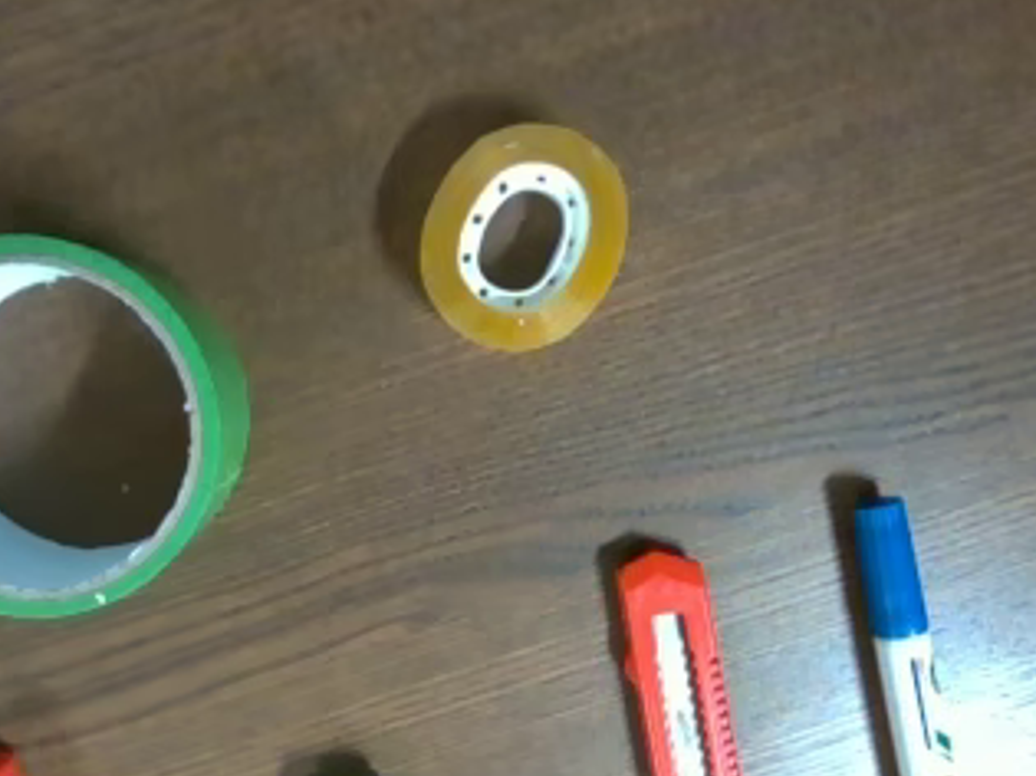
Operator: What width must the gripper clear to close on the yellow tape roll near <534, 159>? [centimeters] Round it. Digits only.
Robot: 5
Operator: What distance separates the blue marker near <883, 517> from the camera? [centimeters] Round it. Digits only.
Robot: 29
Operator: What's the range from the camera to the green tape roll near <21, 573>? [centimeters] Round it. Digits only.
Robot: 26
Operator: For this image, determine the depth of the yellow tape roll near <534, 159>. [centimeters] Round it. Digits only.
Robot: 27
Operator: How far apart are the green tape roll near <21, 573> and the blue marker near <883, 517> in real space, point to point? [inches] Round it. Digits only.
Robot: 9
